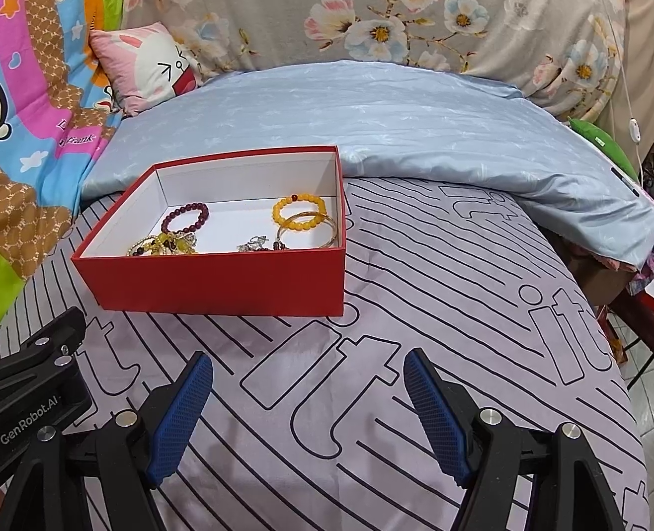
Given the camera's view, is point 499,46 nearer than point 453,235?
No

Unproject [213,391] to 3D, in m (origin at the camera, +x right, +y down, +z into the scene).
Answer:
(-0.077, 0.086, 0.187)

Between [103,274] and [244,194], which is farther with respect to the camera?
[244,194]

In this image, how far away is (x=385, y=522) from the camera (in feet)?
0.41

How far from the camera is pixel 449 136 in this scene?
0.46m

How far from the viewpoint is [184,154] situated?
41.5 cm

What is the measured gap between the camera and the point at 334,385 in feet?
0.63

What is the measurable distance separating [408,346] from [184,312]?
0.592 feet

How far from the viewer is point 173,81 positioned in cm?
79.7

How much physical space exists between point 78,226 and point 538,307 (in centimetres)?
59.3

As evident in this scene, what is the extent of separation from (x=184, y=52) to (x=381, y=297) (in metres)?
1.16

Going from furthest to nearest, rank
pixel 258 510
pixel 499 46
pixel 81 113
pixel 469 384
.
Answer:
1. pixel 499 46
2. pixel 81 113
3. pixel 469 384
4. pixel 258 510

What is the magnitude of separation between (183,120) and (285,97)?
0.807 ft

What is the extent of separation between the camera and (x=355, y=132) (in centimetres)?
44.8

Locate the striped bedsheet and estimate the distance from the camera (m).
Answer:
(407, 341), 0.216 m

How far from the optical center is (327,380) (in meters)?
0.20

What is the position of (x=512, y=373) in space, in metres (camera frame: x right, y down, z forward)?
(0.137, 0.077, 0.187)

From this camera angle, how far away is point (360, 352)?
0.689 feet
